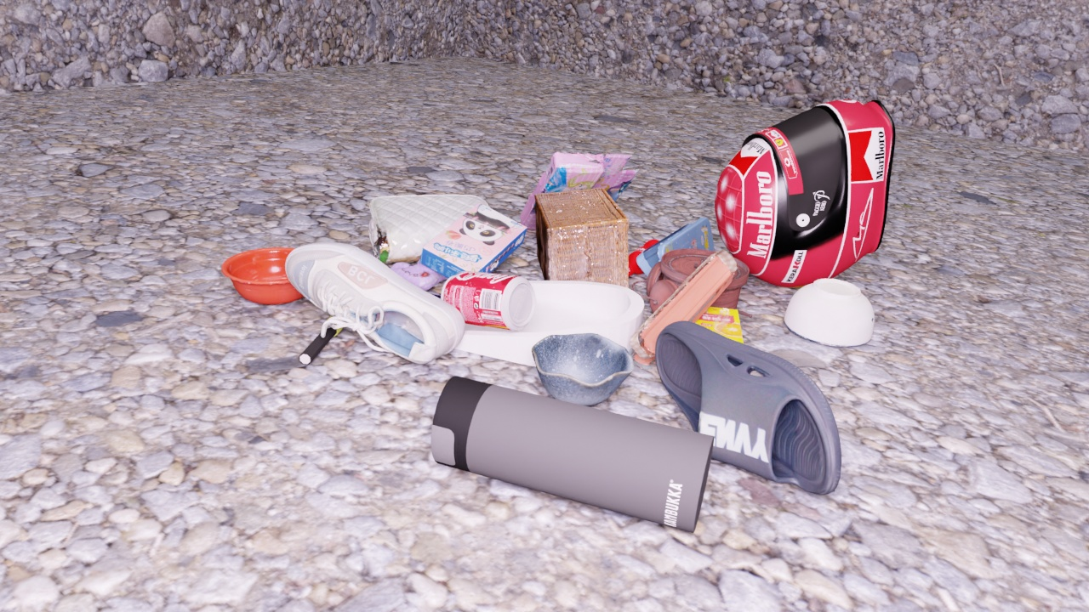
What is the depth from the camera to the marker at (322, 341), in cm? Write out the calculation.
Opposite edges: (338, 321), (300, 362)
Real size across the view ≈ 6.7 cm
Size in the image = √((338 - 300)² + (362 - 321)²) = 56 px
Focal length ≈ 780 px
Distance = focal length · real size / size in the image = 780 · 6.7 / 56 = 93.3 cm
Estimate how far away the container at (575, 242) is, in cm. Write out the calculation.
Opposite edges: (583, 189), (583, 281)
Real size across the view ≈ 13.5 cm
Size in the image = 281 - 189 = 92 px
Distance = focal length · real size / size in the image = 780 · 13.5 / 92 = 114.5 cm
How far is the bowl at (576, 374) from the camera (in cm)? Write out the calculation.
Opposite edges: (535, 367), (633, 367)
Real size across the view ≈ 10.5 cm
Size in the image = 633 - 535 = 98 px
Distance = focal length · real size / size in the image = 780 · 10.5 / 98 = 83.6 cm
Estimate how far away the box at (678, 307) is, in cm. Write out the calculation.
Opposite edges: (733, 256), (633, 358)
Real size across the view ≈ 17.3 cm
Size in the image = √((733 - 633)² + (358 - 256)²) = 143 px
Distance = focal length · real size / size in the image = 780 · 17.3 / 143 = 94.4 cm
